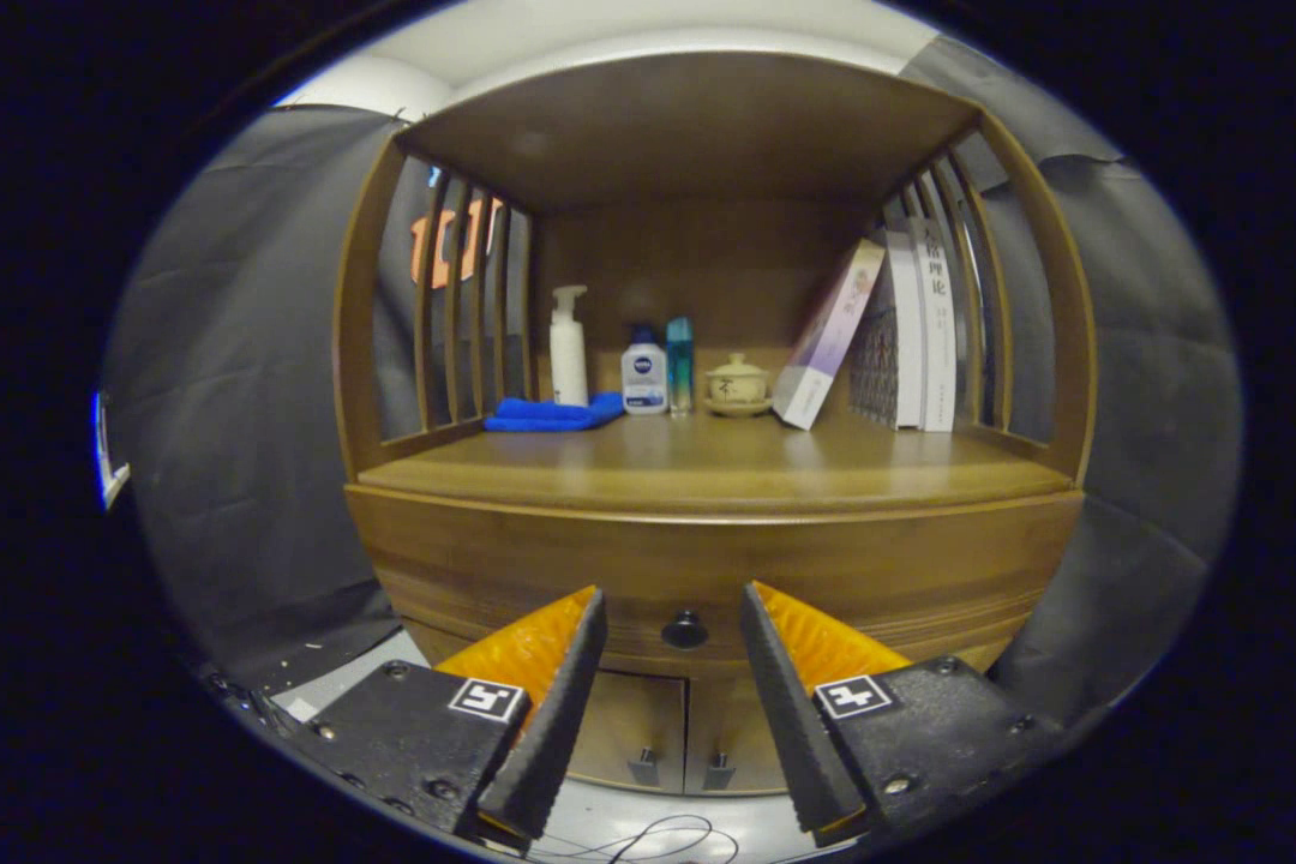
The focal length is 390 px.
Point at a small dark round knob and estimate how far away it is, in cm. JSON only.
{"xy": [684, 630], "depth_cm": 18.5}
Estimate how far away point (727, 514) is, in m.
0.190
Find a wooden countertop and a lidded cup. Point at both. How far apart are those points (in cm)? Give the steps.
Wooden countertop: pixel (720, 475), depth ~ 24.0 cm
Lidded cup: pixel (737, 384), depth ~ 44.3 cm
Offset in the image plane ~ 10.8 cm
Depth offset = 44.3 - 24.0 = 20.3 cm
Distance = sqrt(offset in the image plane**2 + depth offset**2) = sqrt(10.8**2 + 20.3**2) = 23.0 cm
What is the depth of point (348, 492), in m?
0.221
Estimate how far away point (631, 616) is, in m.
0.201
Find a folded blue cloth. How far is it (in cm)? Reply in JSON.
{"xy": [553, 413], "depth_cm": 41.3}
